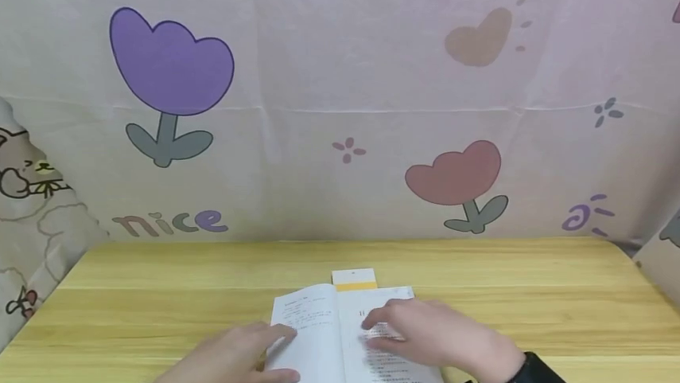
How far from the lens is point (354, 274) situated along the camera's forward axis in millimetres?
605

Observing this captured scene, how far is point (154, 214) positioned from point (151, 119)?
8.46 inches

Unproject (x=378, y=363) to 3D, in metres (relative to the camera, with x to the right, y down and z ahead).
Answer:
(0.050, 0.246, 0.456)

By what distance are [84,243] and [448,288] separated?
2.163 feet

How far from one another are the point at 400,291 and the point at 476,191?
0.750 feet

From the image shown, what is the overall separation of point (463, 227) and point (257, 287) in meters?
0.399

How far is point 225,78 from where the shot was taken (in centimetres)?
47.7

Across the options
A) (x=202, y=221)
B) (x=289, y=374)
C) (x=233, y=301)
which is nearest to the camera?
(x=289, y=374)

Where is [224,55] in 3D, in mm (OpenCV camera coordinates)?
(-140, -181, 459)

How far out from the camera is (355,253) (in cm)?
66.6

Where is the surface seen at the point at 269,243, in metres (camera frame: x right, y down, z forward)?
(-0.135, 0.112, 0.695)

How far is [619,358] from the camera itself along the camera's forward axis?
1.611 ft

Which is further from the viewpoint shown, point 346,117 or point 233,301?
point 233,301

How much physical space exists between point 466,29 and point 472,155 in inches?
7.97

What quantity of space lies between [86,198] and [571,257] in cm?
85.1

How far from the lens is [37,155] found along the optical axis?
52.8 centimetres

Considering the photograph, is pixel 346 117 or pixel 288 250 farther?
pixel 288 250

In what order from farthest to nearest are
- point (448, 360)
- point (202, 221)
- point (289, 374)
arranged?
point (202, 221)
point (289, 374)
point (448, 360)

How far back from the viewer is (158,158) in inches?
21.56

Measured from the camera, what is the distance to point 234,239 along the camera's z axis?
0.688m

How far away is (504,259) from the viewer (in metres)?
0.656

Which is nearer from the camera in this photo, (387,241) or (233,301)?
(233,301)

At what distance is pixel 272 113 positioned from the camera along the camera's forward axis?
50.9cm
